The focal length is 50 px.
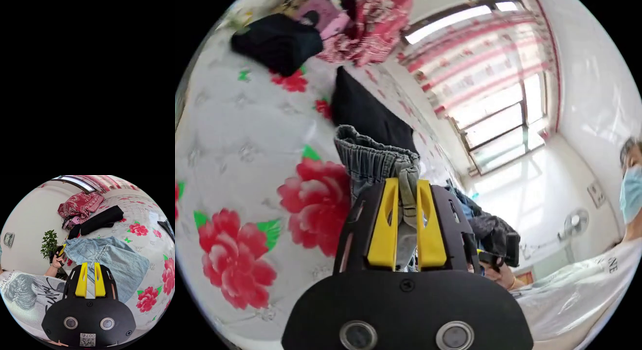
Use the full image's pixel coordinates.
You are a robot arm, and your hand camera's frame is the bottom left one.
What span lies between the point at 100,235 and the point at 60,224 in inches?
51.41

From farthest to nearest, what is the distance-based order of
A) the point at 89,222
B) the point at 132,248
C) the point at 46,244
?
the point at 46,244 → the point at 89,222 → the point at 132,248

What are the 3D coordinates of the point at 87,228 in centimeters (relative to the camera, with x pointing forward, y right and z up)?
(58.4, -1.1, 48.2)

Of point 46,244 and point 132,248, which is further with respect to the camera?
point 46,244

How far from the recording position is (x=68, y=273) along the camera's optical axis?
28.50 inches

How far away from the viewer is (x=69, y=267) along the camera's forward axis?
74.7 centimetres

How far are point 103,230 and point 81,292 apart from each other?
62.1 centimetres

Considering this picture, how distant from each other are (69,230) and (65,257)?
2.923 ft

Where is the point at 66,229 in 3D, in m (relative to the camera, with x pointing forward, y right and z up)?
(1.179, -0.617, 0.990)

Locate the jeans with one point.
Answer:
(109,258)

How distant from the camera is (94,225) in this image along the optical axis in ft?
1.702

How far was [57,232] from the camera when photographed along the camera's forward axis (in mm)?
1085

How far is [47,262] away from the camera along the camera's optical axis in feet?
3.747

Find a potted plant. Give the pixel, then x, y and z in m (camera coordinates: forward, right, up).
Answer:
(48, 243), at (0.717, -0.706, 0.376)

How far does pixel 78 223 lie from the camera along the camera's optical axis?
0.899 meters

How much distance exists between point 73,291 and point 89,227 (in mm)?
715

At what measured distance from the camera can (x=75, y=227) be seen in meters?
0.860

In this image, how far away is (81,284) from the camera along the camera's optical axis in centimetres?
7.2

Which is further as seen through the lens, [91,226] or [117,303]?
[91,226]
